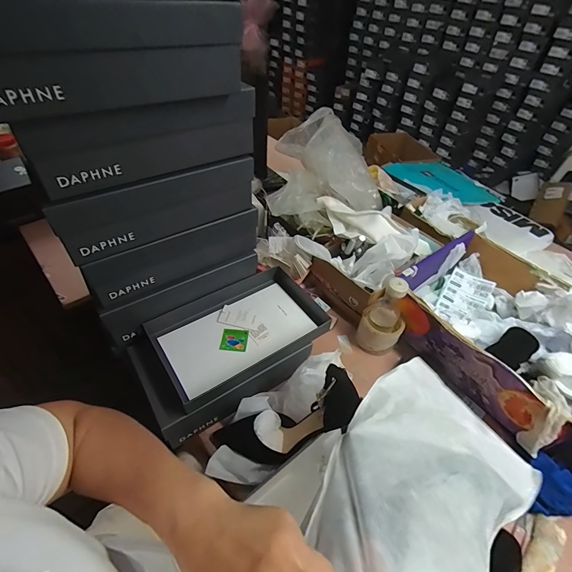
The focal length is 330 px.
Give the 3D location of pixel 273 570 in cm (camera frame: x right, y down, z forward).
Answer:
(-0.8, 18.6, 21.5)

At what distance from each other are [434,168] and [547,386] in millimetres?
986

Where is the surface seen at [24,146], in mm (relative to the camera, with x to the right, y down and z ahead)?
(-272, -145, 341)

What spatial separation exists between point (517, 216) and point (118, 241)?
3.919 ft

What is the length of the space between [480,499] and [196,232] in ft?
1.682

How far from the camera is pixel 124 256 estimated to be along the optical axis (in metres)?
0.494

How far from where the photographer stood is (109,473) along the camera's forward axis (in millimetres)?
298

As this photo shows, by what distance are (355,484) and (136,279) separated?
42.7 cm

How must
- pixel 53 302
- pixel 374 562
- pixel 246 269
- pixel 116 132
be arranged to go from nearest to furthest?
pixel 374 562
pixel 116 132
pixel 246 269
pixel 53 302

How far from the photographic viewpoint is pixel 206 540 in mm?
239

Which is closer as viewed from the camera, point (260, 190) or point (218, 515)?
point (218, 515)

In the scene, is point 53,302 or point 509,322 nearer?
point 509,322

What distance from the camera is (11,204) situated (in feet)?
2.811

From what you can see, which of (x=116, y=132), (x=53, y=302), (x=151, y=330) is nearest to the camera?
(x=116, y=132)

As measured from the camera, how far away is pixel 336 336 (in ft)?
2.476

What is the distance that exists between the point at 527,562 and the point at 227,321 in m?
0.606

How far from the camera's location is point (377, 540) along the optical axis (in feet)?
0.862

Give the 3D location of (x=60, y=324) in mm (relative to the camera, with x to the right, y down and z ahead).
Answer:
(-784, 134, 1140)

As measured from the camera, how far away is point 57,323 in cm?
113.3

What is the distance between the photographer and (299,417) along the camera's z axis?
57.8cm

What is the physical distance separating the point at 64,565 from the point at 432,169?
4.810 feet

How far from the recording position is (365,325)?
688 mm

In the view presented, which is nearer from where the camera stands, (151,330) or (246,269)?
(151,330)
